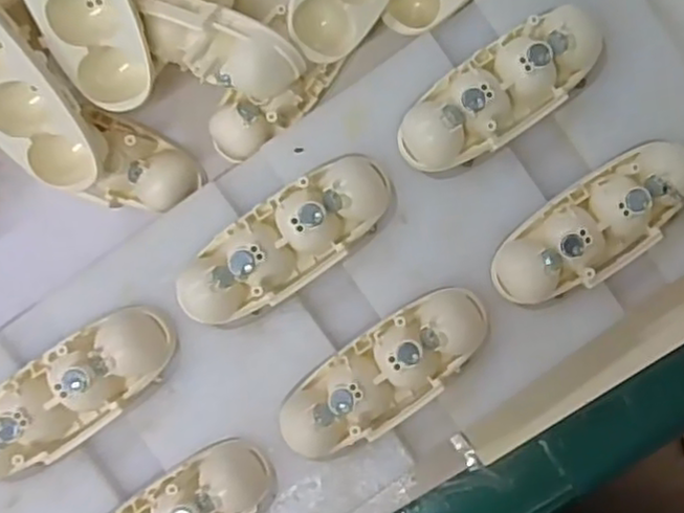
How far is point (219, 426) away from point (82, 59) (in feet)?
0.346

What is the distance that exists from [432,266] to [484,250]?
0.051ft

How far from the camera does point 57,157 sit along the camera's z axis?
0.211 meters

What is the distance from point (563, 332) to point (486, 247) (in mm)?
33

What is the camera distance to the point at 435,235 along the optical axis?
0.667ft

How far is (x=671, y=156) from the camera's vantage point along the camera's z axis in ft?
0.598

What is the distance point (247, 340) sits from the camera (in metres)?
0.213

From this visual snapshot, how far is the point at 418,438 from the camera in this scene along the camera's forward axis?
0.210 metres

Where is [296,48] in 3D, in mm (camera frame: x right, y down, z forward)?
(-10, -55, 193)

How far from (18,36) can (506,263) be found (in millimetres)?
134

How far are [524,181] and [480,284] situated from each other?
0.105 feet

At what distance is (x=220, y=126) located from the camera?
218mm

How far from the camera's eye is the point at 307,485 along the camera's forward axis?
0.212 meters

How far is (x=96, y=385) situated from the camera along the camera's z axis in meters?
0.206

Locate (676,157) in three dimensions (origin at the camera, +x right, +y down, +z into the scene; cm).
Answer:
(9.2, -2.7, 18.2)

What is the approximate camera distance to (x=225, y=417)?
0.704 feet

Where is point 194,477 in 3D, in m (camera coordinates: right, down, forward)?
(-0.037, 0.060, 0.208)

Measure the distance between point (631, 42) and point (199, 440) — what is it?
6.56 inches
